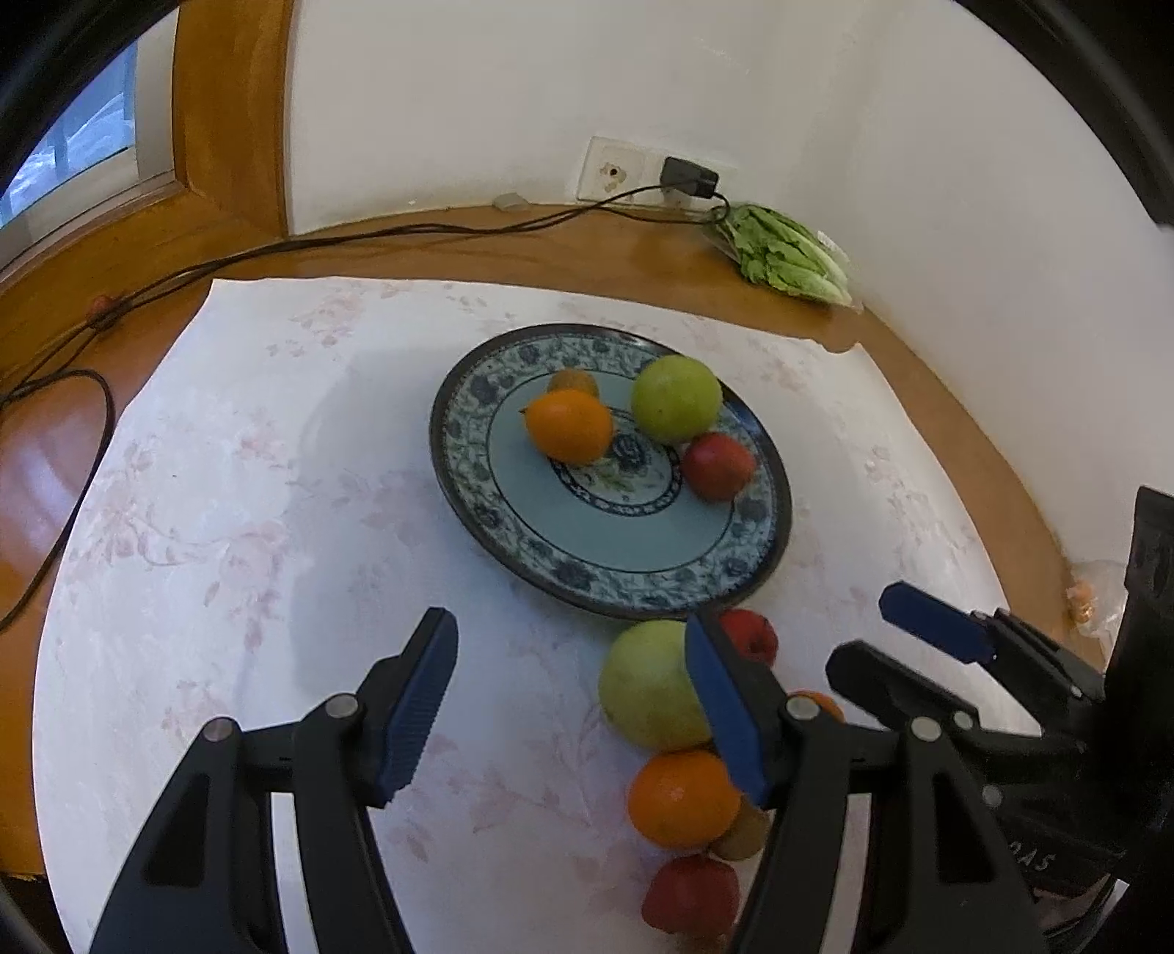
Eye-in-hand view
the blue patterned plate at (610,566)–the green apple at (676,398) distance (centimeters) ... 8.2
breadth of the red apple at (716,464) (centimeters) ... 3.2
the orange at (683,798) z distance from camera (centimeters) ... 10.7
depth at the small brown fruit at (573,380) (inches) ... 8.1
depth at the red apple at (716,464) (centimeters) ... 19.3
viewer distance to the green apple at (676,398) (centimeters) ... 19.9
